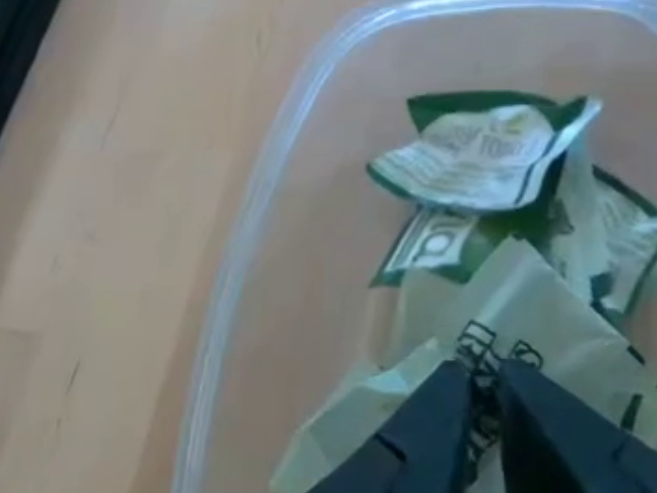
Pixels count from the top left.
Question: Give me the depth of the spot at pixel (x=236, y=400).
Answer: 0.157 meters

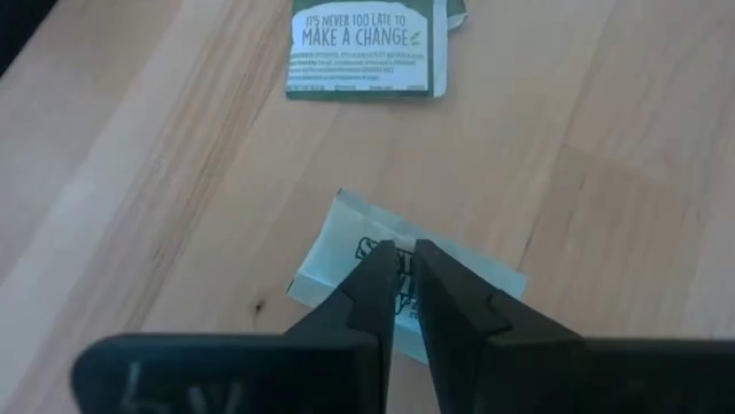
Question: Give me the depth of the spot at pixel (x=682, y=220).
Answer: 0.093 meters

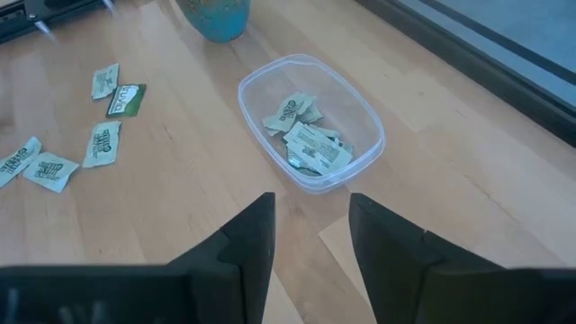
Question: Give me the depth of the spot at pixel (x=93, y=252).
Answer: 0.265 meters

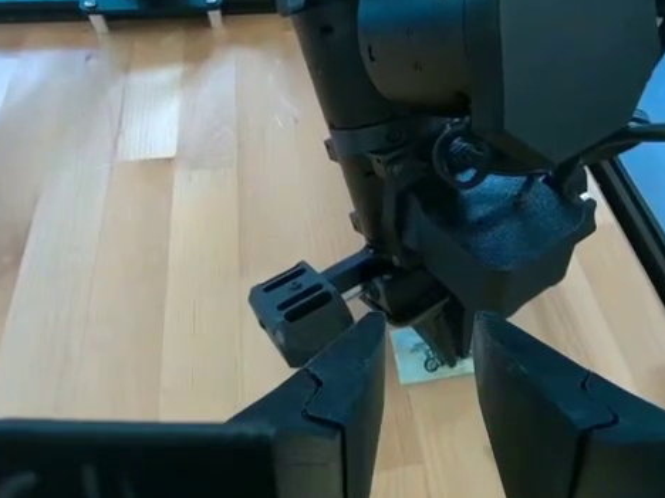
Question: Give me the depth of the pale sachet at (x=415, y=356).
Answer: 0.275 meters

